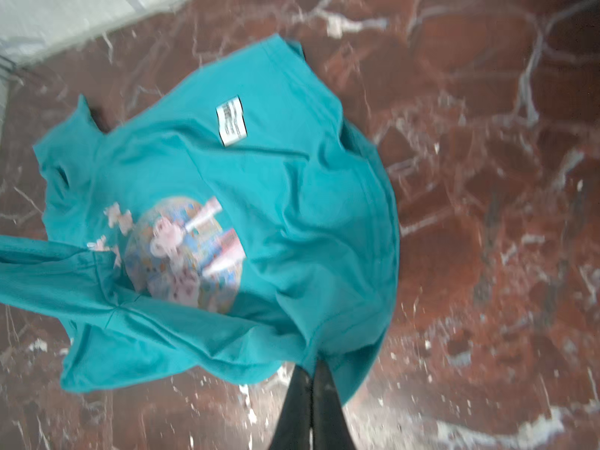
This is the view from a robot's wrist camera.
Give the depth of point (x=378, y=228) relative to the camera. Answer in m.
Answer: It's 0.22 metres away.
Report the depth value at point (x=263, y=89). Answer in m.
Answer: I'd estimate 0.29 metres.
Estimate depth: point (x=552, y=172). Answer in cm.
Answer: 19 centimetres, roughly.
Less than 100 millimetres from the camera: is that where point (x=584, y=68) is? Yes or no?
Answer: No.
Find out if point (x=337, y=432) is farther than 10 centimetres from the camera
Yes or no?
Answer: No.
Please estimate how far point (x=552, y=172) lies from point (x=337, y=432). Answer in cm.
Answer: approx 24 centimetres
